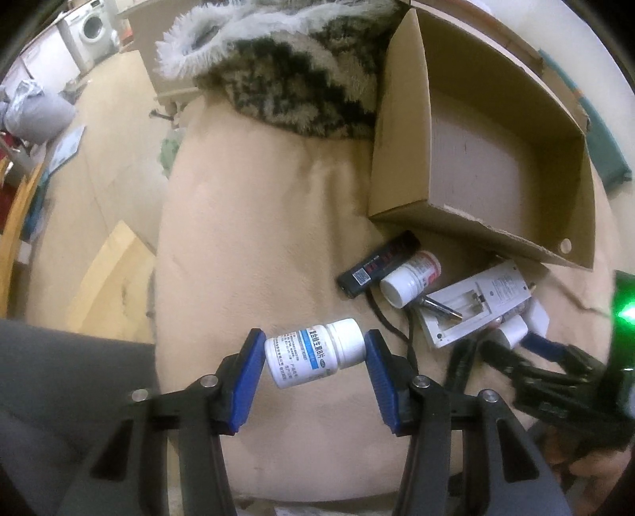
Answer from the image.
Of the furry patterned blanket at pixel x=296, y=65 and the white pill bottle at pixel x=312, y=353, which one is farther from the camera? The furry patterned blanket.
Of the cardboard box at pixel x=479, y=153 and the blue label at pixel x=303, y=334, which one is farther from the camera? The cardboard box.
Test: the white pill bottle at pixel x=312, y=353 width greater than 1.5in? No.
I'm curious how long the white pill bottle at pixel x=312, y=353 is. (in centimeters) Approx. 4.6cm.
